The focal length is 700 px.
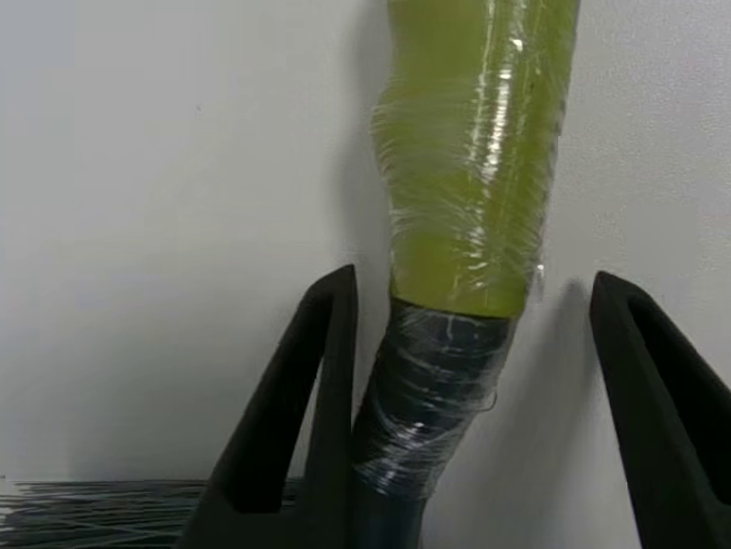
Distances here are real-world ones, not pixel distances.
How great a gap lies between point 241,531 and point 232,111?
8.3 cm

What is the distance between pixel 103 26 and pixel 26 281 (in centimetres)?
5.3

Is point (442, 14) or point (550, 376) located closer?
point (442, 14)

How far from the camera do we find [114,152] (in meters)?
0.142

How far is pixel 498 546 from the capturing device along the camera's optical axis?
0.460 ft

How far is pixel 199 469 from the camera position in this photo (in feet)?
0.486

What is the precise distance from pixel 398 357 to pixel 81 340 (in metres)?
0.072

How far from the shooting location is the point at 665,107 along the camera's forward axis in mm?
125

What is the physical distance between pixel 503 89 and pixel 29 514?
0.133 m

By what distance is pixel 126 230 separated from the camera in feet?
0.472

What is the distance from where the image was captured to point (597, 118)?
12.7 cm

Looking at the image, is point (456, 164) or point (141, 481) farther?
point (141, 481)

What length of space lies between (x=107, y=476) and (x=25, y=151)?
0.068 metres

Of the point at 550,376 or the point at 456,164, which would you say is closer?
the point at 456,164

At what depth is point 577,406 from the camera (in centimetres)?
13.4

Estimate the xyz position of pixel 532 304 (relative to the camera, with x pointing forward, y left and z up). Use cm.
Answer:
(13.2, -3.3, -0.6)

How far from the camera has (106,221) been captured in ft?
0.473

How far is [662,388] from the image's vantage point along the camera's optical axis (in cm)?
9.8

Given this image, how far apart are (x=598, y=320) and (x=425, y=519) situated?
0.181 feet

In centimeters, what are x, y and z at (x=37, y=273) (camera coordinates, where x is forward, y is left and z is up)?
(14.8, 6.6, 0.0)

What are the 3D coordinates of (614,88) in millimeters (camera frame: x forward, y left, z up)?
(126, -46, 34)
